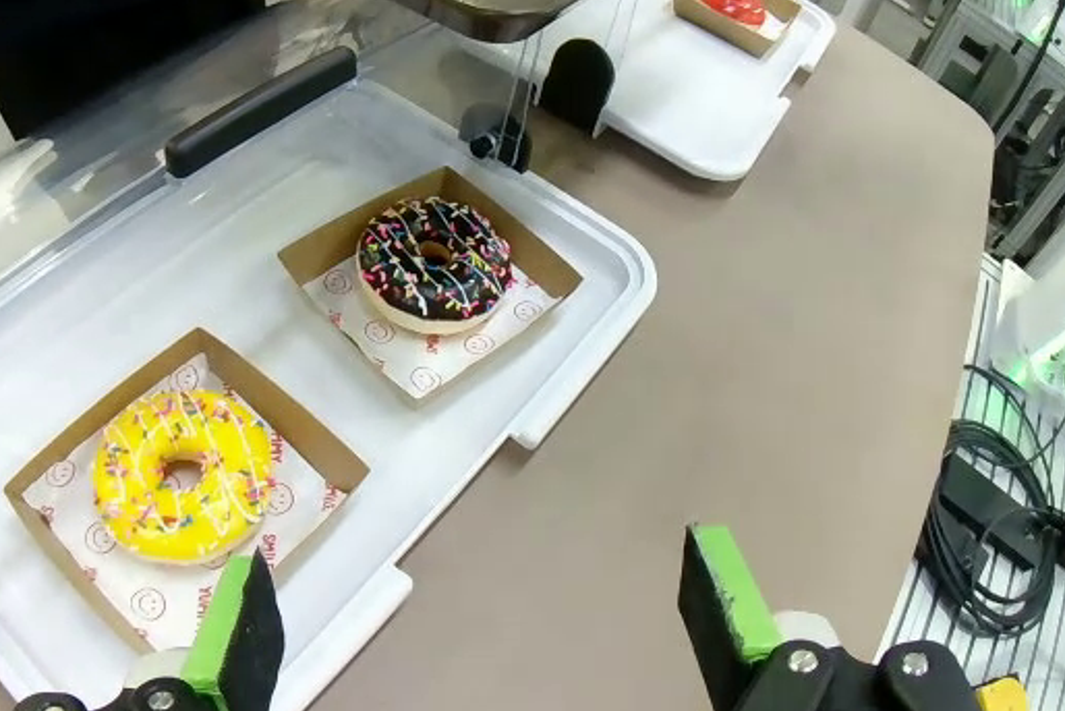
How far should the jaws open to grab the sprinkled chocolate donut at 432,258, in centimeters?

Something like 9 cm.

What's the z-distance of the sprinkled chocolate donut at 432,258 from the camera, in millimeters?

449 mm or so.

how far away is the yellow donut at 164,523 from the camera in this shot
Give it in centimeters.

Roughly 33 cm from the viewpoint.

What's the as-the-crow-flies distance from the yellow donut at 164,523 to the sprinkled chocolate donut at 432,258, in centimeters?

Approximately 22 cm.

